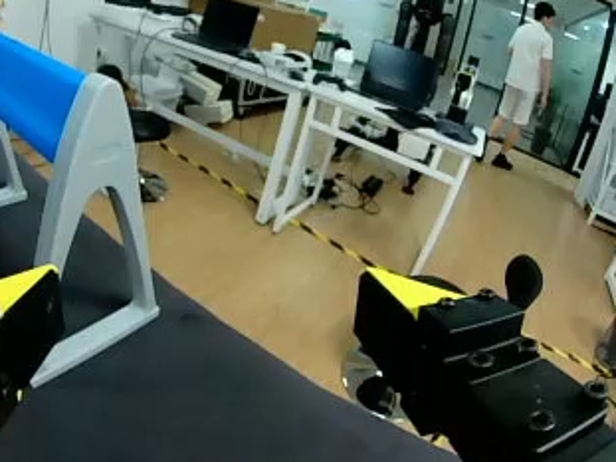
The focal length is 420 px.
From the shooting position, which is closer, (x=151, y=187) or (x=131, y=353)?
(x=131, y=353)

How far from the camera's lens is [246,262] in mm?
1823

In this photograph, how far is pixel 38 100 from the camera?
24.8cm

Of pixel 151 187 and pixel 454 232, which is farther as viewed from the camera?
pixel 454 232

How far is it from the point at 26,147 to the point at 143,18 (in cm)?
102.8

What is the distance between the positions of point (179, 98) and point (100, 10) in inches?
37.97

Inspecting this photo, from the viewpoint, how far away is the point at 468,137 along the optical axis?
5.273ft

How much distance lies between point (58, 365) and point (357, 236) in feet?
6.59

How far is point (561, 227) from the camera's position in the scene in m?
3.19

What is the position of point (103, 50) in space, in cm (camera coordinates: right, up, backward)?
(-142.2, 124.3, -248.2)

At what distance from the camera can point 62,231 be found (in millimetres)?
254

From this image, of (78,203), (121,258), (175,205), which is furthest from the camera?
(175,205)

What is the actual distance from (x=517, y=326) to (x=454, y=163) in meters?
3.83

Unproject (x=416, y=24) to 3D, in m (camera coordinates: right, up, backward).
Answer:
(0.841, 1.394, -2.662)

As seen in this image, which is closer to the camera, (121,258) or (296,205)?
(121,258)

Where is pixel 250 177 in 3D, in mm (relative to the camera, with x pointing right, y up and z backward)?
(-347, 324, -2497)

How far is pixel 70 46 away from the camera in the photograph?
7.566ft

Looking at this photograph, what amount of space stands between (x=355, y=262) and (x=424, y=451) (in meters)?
1.68

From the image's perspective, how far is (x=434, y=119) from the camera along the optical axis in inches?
65.39

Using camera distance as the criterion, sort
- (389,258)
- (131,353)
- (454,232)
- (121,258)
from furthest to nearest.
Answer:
(454,232) → (389,258) → (121,258) → (131,353)

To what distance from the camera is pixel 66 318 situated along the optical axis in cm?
38.0

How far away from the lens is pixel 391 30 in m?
5.22

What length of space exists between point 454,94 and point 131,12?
1.80m
